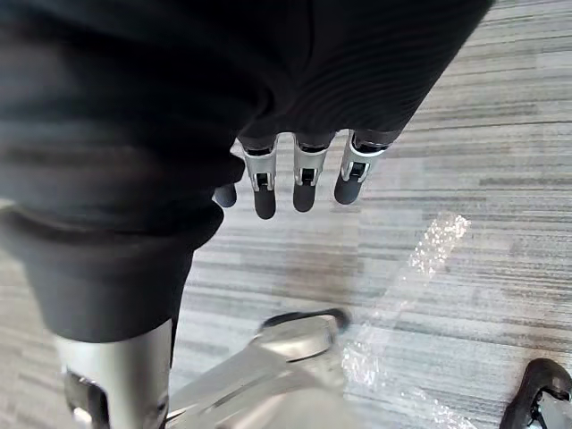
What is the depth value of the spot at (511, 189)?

Looks like 498mm.

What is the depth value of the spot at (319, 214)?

Looks like 595mm.

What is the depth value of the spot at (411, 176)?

Looks like 549mm.

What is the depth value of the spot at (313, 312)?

Looks like 570mm.

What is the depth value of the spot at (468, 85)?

Looks like 542mm.

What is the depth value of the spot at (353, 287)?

Looks like 556mm.

